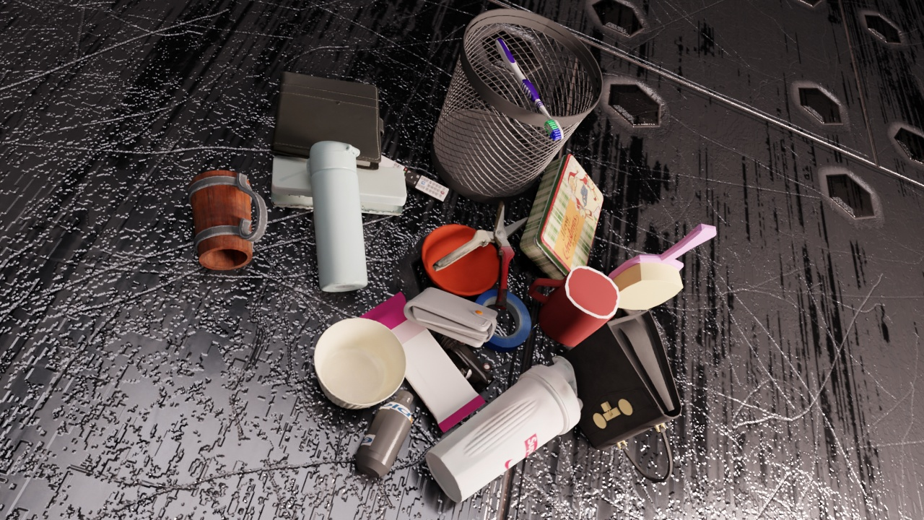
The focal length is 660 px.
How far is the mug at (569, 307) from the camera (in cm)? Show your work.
Edges: (538, 319), (619, 293)
Actual size parallel to the image plane ≈ 12.5 cm
Size in the image = √((619 - 538)² + (319 - 293)²) = 85 px
Distance from the camera = focal length × actual size / size in the image = 660 × 12.5 / 85 = 97.1 cm
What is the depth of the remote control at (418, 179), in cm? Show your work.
Edges: (379, 162), (446, 195)
Actual size parallel to the image plane ≈ 12.0 cm
Size in the image = √((446 - 379)² + (195 - 162)²) = 75 px
Distance from the camera = focal length × actual size / size in the image = 660 × 12.0 / 75 = 105.6 cm
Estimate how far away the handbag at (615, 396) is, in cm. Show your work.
Edges: (609, 320), (653, 482)
Actual size parallel to the image plane ≈ 21.9 cm
Size in the image = √((653 - 609)² + (482 - 320)²) = 168 px
Distance from the camera = focal length × actual size / size in the image = 660 × 21.9 / 168 = 86.0 cm
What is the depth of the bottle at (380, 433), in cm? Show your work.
Edges: (407, 390), (367, 474)
Actual size parallel to the image plane ≈ 11.5 cm
Size in the image = √((407 - 367)² + (474 - 390)²) = 93 px
Distance from the camera = focal length × actual size / size in the image = 660 × 11.5 / 93 = 81.6 cm
